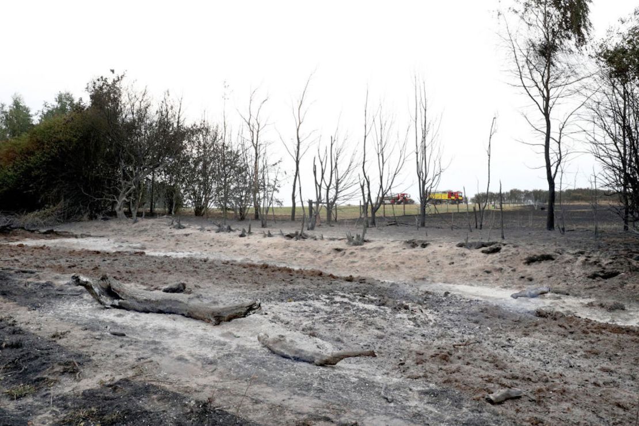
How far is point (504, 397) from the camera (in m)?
4.250
